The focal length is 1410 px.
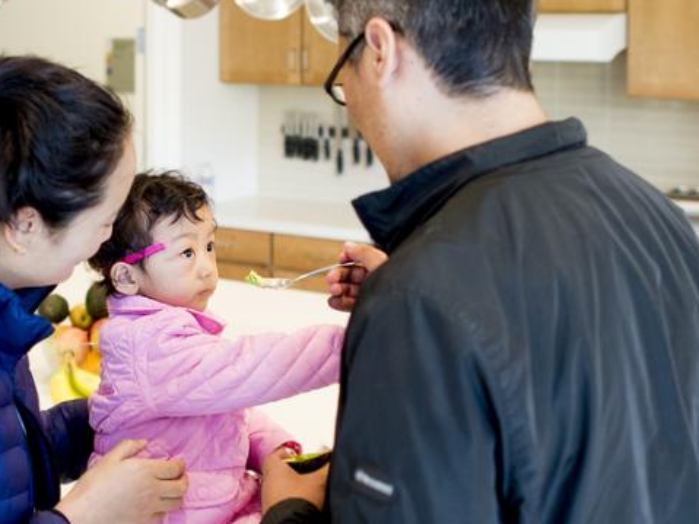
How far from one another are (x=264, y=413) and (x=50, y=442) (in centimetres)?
58

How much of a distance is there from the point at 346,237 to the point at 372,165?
725 millimetres

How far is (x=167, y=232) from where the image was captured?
193 cm

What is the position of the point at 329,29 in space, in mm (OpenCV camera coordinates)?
(-37, -402, 2478)

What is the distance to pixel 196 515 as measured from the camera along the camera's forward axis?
6.00 ft

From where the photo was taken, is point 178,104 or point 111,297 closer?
point 111,297

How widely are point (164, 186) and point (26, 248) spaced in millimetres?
448

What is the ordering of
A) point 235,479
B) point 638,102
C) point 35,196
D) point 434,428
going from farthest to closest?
point 638,102 > point 235,479 > point 35,196 > point 434,428

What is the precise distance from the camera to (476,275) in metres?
1.26

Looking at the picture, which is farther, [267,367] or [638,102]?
[638,102]

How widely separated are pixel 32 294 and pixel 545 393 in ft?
2.00

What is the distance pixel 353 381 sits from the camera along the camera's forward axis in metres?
1.29

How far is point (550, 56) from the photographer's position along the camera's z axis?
4982 millimetres

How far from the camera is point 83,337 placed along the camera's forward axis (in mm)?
2867

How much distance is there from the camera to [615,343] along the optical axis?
4.32 feet

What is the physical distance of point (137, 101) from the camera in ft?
19.5

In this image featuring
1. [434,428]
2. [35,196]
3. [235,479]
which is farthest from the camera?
[235,479]

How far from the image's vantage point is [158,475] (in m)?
1.70

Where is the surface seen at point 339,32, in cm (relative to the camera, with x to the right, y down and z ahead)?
(-1, -23, 146)

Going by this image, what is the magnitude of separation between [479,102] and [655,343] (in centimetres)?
29

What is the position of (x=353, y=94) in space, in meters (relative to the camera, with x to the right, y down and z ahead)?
(0.00, -0.17, 1.44)

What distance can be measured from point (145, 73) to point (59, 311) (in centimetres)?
297

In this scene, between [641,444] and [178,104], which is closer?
[641,444]
